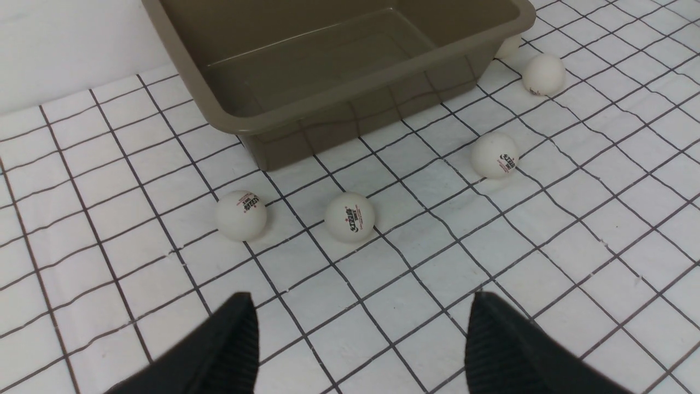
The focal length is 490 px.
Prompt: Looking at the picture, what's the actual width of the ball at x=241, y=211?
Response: 4 cm.

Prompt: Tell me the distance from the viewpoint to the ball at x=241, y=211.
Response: 37 cm.

